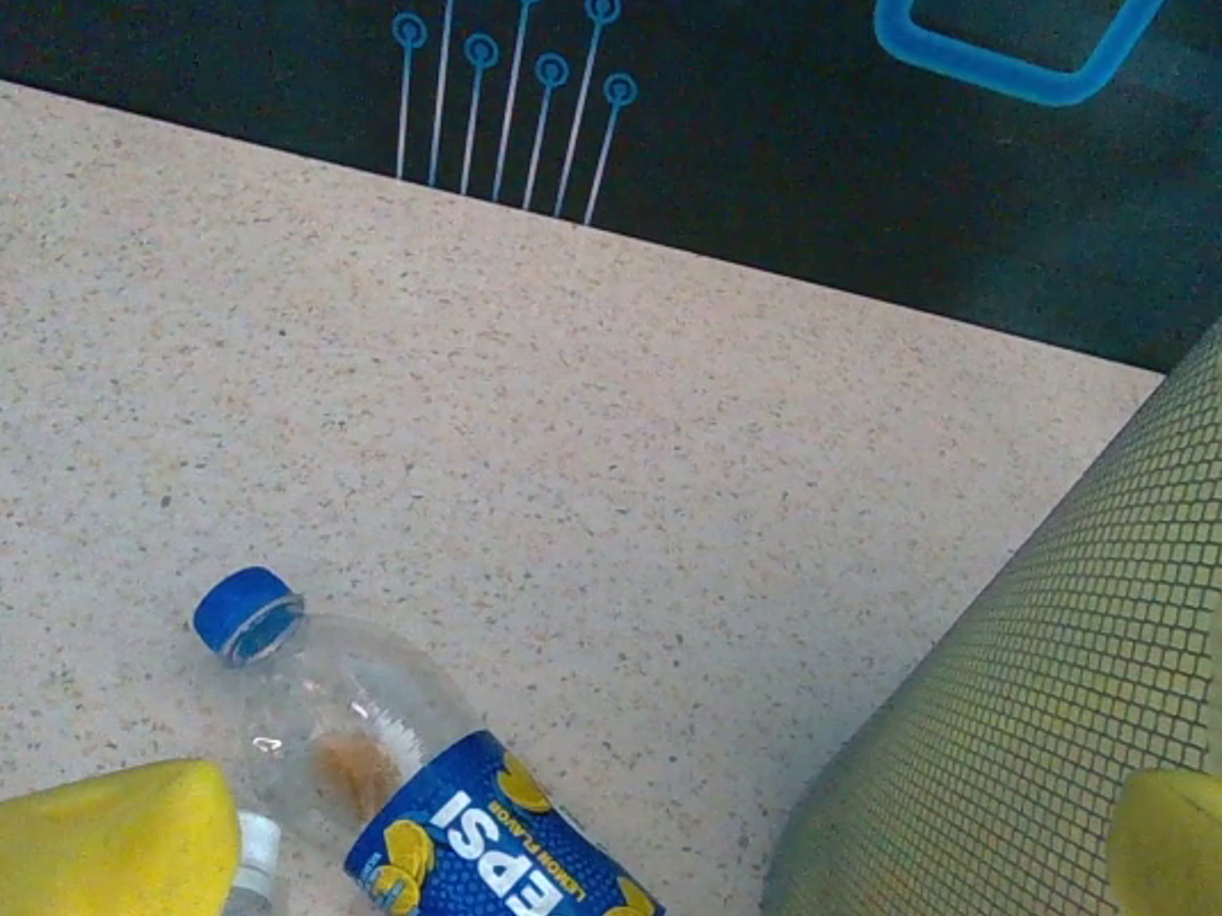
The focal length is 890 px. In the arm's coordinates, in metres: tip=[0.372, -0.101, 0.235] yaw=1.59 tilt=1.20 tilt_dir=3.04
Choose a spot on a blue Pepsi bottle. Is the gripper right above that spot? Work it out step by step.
Blue Pepsi bottle: pixel (501, 887)
Spot straight below the gripper: below the image
Gap right in the image ≈ 0.004 m
Gap up in the image ≈ 0.039 m
Image right, in the arm's axes = (cos(yaw), sin(yaw)) = (cos(1.59), sin(1.59)) = (-0.019, 1.000)
Image up, in the arm's axes = (-sin(yaw), cos(yaw)) = (-1.000, -0.019)
Move = gap right · image right + gap up · image up = 0.004 · (-0.019, 1.000) + 0.039 · (-1.000, -0.019) = (-0.039, 0.003) m
Goal = tip + move = (0.372, -0.101) + (-0.039, 0.003) = (0.333, -0.098) m
Length of the move = √((-0.039)² + 0.003²) = 0.039 m
Lined up (within 0.02 m)? 0.039 ≥ 0.02, so no
